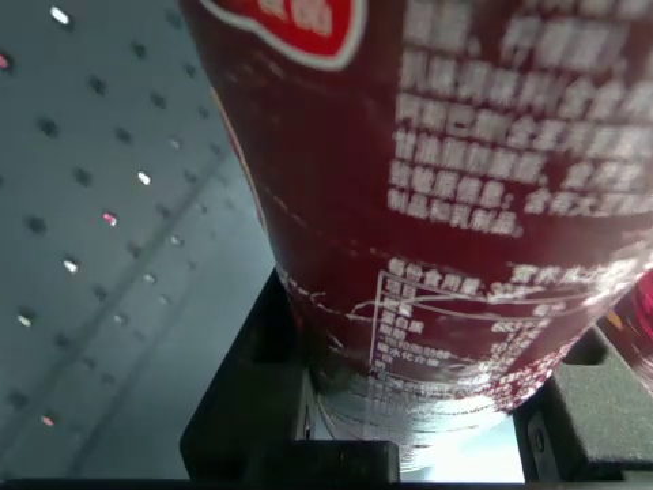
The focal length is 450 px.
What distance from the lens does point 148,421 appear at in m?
0.234

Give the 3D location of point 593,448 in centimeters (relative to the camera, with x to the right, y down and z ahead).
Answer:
(4.1, 3.1, 6.5)

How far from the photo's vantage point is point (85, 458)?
20.9cm

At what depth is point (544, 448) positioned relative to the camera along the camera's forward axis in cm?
7.6

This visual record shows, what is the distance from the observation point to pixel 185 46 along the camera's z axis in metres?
0.208

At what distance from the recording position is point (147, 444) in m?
0.230

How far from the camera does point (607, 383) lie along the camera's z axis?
2.93 inches

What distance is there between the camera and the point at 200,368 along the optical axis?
25.5 cm

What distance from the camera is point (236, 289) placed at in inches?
11.10

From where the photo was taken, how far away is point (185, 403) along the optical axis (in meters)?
0.247
